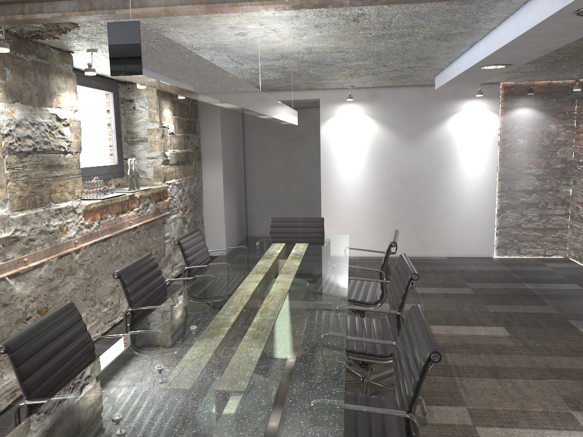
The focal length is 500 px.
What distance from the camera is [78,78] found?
4.35 meters

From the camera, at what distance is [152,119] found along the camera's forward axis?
5236 millimetres

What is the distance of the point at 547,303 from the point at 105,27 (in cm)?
420

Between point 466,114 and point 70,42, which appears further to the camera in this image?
point 466,114

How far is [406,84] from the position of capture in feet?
19.8

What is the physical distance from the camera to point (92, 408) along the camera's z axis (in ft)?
4.92

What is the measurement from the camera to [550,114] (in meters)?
4.54

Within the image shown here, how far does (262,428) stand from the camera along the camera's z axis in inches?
54.0

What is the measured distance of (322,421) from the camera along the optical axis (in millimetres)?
1403

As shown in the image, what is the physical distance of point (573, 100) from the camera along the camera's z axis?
408 cm

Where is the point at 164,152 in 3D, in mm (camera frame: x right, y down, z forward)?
(-1342, -703, 5349)

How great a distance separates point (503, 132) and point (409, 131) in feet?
3.56

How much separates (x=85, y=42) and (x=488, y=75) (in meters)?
3.19

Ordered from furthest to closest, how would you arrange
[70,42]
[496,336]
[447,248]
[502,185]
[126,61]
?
[447,248] → [502,185] → [496,336] → [70,42] → [126,61]

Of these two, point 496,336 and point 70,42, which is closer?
point 70,42

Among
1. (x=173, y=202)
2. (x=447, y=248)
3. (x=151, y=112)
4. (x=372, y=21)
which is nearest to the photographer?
(x=372, y=21)

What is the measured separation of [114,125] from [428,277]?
3652 millimetres

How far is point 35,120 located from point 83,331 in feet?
5.42

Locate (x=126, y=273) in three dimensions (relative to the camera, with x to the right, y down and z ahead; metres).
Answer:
(-0.88, 0.29, 2.69)

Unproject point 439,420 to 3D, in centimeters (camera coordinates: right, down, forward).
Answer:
(79, 108, 269)

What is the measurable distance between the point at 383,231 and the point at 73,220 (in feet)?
13.1

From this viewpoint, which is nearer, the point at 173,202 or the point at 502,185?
the point at 173,202

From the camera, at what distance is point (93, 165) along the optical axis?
4643mm
